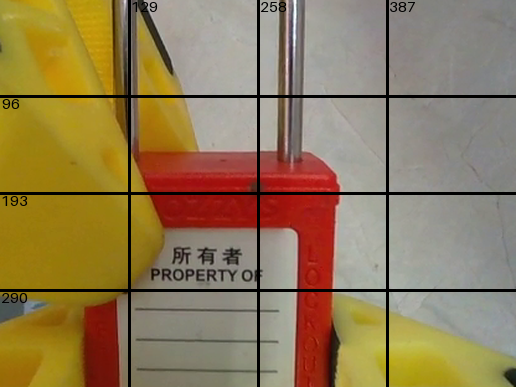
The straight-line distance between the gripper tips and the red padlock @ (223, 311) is 0.021m.
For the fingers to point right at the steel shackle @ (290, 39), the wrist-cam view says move up.
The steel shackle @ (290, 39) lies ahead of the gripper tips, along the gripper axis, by 0.015m.
